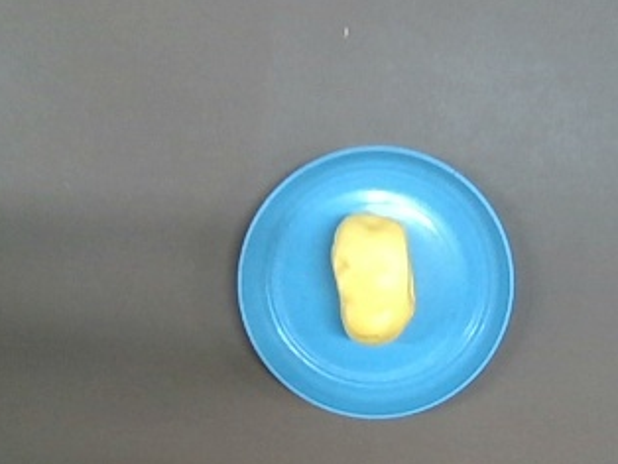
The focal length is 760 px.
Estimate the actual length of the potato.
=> roughly 91 mm
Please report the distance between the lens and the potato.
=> roughly 516 mm
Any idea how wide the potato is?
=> roughly 53 mm
